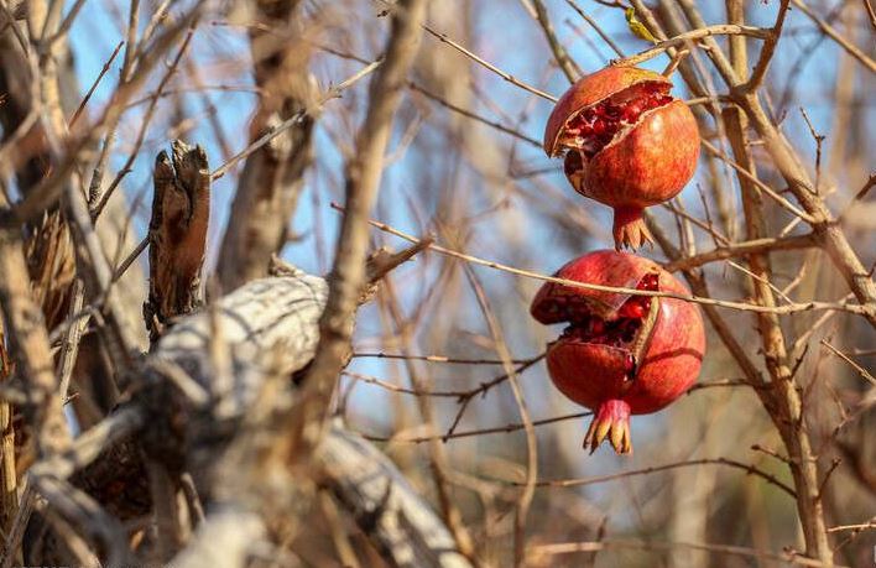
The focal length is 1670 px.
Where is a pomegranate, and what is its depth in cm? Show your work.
Position in the image: (620, 342)
Endpoints: (603, 250), (630, 451)
Size in pixels = √((630 − 603)² + (451 − 250)²) = 203 px
True size ≈ 9.1 cm
Depth = focal length × true size ÷ size in pixels = 1670 × 9.1 ÷ 203 = 74.9 cm
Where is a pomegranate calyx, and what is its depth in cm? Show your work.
Position in the image: (610, 427)
Endpoints: (592, 453), (620, 400)
Size in pixels = √((620 − 592)² + (453 − 400)²) = 60 px
True size ≈ 2.7 cm
Depth = focal length × true size ÷ size in pixels = 1670 × 2.7 ÷ 60 = 75.2 cm
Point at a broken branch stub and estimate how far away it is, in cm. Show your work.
Position in the image: (176, 234)
Endpoints: (154, 340), (186, 145)
Size in pixels = √((186 − 154)² + (340 − 145)²) = 198 px
True size ≈ 9.5 cm
Depth = focal length × true size ÷ size in pixels = 1670 × 9.5 ÷ 198 = 80.1 cm
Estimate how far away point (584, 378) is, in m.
0.751
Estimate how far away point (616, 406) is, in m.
0.753
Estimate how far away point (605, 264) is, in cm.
75.4
